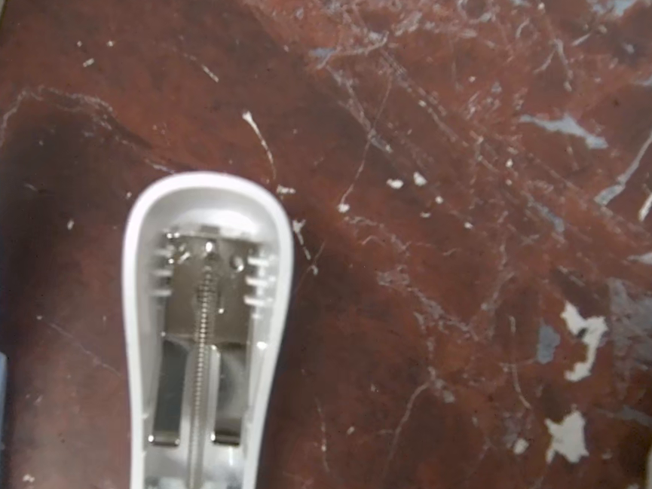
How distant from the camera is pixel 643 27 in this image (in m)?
0.162

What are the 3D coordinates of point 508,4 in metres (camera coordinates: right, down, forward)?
(0.046, -0.059, 0.158)

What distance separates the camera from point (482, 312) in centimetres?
12.8

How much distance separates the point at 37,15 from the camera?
0.432 ft

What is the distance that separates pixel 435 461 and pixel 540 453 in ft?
0.079

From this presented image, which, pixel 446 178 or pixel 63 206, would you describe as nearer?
pixel 63 206

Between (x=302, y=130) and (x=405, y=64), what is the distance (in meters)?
0.033

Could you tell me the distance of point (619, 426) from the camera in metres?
0.126

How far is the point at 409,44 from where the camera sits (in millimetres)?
148

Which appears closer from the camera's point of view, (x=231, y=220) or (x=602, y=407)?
(x=231, y=220)

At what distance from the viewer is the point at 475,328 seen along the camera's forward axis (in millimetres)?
127

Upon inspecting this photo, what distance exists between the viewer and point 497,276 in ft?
0.433

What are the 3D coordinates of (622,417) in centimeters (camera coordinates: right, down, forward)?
(6.6, 3.8, 12.6)

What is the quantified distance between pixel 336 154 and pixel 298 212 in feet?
0.058

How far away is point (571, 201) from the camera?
14.2 cm

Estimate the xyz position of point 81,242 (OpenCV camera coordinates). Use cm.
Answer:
(-5.9, 0.0, 11.5)

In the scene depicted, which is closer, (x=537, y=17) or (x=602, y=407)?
(x=602, y=407)

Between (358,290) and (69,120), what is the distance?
82mm

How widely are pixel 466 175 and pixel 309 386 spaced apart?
64 millimetres

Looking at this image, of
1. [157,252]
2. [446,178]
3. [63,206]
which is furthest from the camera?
[446,178]

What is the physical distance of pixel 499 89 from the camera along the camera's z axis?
0.488ft

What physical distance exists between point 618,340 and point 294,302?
77 millimetres

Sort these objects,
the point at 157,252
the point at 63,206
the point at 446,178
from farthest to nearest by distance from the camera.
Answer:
the point at 446,178, the point at 63,206, the point at 157,252
